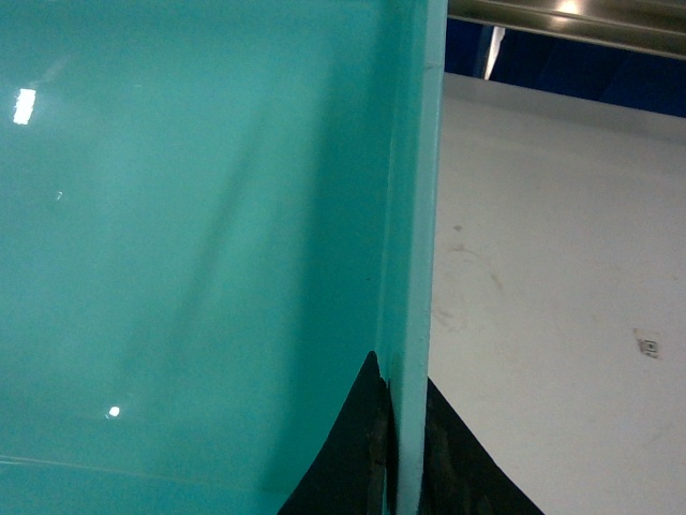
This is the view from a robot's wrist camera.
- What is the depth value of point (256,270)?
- approximately 18.4 centimeters
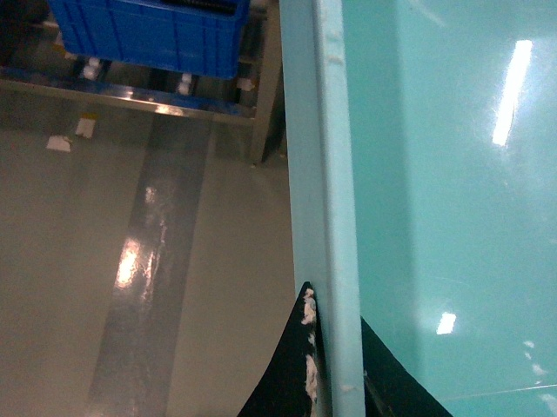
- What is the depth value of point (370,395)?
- approximately 6.2 centimeters
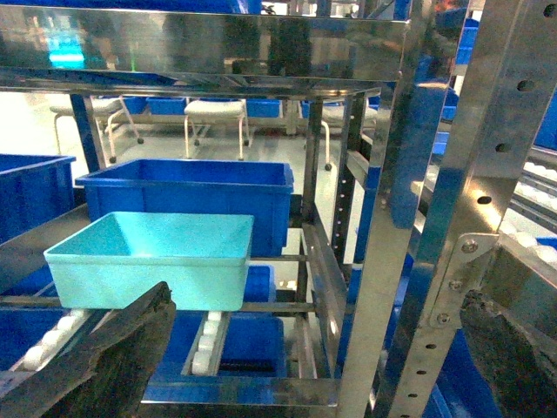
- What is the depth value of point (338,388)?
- approximately 44.8 centimeters
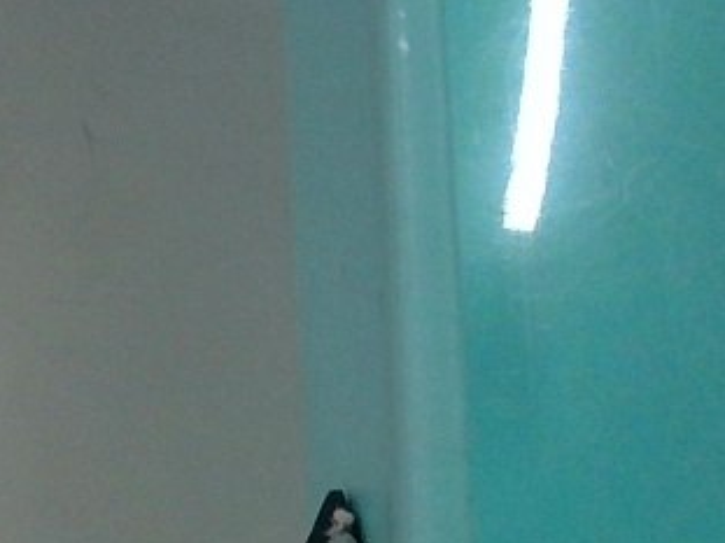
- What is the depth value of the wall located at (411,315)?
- approximately 6.4 centimeters
